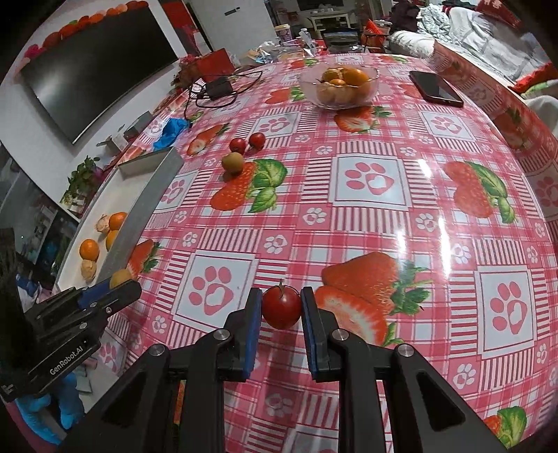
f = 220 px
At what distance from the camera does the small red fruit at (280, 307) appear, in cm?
10.4 centimeters or so.

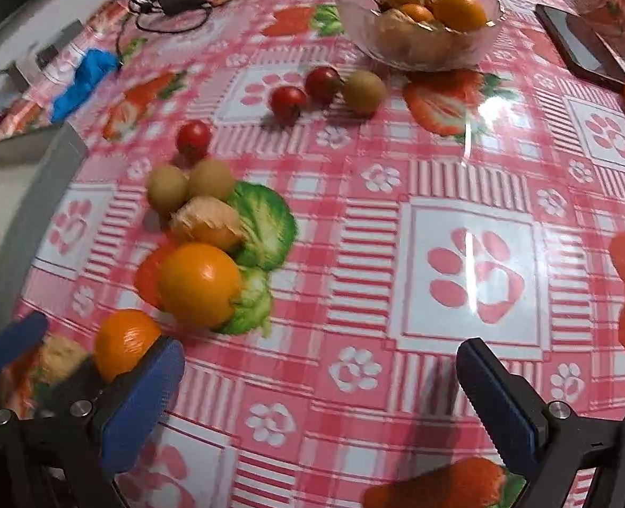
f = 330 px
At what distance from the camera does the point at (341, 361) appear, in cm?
12.5 centimeters or so.

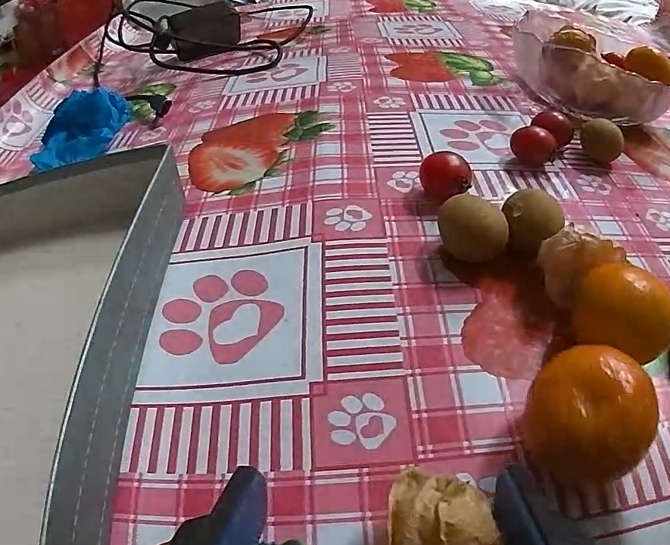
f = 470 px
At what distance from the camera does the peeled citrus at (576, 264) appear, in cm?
13.8 centimeters or so.

